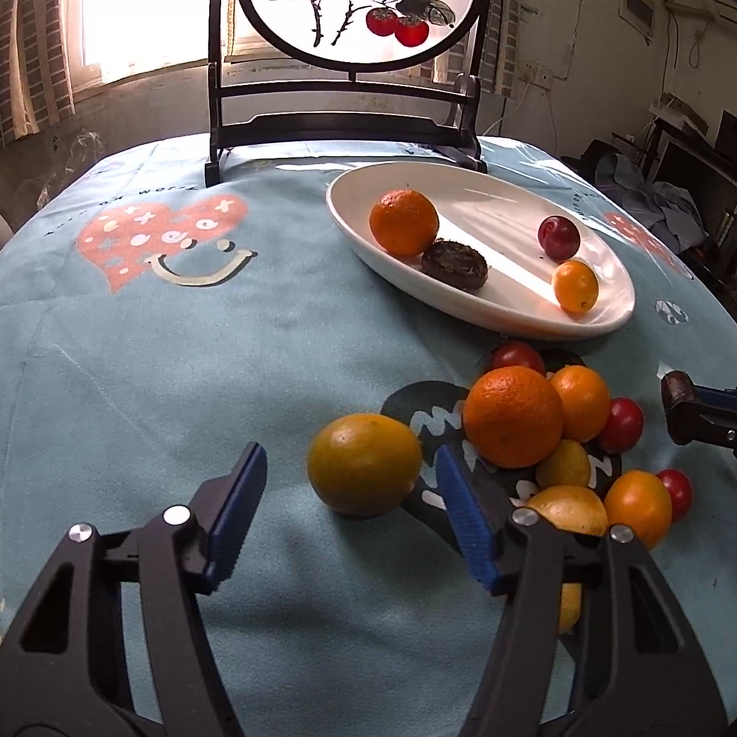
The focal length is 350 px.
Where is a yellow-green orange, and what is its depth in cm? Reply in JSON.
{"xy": [365, 472], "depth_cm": 10.8}
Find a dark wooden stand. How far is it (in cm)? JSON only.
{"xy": [345, 132], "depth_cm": 39.0}
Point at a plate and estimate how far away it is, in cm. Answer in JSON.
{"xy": [493, 195], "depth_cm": 32.4}
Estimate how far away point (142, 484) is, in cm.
12.1
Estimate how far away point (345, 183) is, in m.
0.26
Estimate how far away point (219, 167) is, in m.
0.33
